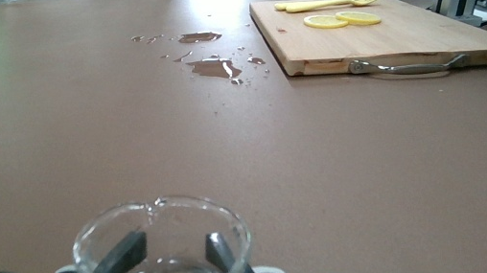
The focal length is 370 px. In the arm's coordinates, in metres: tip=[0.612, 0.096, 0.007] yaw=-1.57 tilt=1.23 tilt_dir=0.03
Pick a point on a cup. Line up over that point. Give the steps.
Cup: at (161, 264)
Where the gripper would land: (179, 248)
Gap right in the picture ≈ -0.006 m
Gap up in the picture ≈ -0.011 m
Picture right, in the arm's axes = (cos(yaw), sin(yaw)) = (cos(-1.57), sin(-1.57)) = (0.001, -1.000)
Picture up, in the arm's axes = (-sin(yaw), cos(yaw)) = (1.000, 0.001)
Move = gap right × picture right + gap up × picture up = -0.006 × (0.001, -1.000) + (-0.011) × (1.000, 0.001) = (-0.011, 0.006) m
Goal = tip + move = (0.612, 0.096) + (-0.011, 0.006) = (0.601, 0.102) m
Length of the move = √((-0.011)² + 0.006²) = 0.013 m
Lined up already (within 0.02 m)? 0.013 < 0.02, so yes
